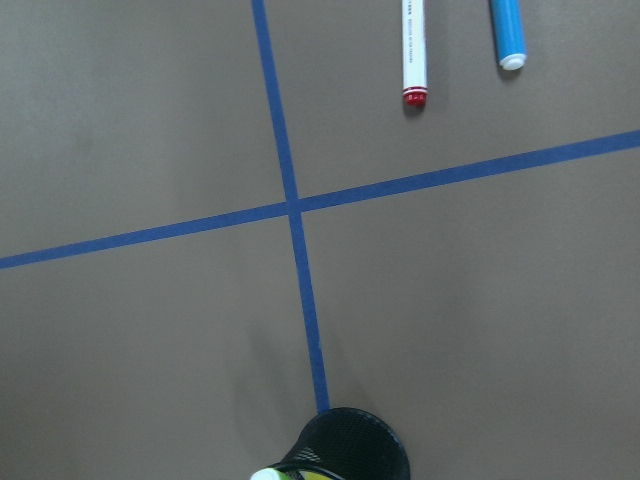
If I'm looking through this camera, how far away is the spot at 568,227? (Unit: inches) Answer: Close to 11.3 in.
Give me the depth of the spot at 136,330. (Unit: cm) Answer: Close to 38.0 cm.
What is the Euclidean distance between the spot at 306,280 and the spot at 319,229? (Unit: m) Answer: Looks like 0.038 m.
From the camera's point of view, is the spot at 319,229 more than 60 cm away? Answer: No
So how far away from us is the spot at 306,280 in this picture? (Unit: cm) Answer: About 33.7 cm from the camera.
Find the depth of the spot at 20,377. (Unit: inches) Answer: 16.4 in, roughly.
